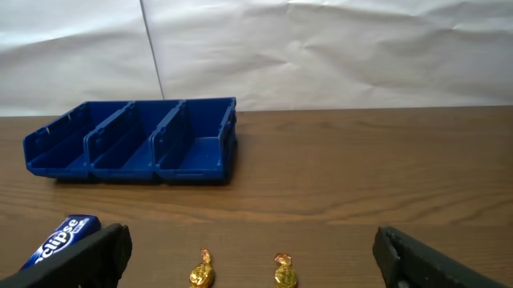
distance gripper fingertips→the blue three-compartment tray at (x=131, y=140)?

435 mm

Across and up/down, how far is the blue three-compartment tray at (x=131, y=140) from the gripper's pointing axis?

229 mm left, then 140 mm down

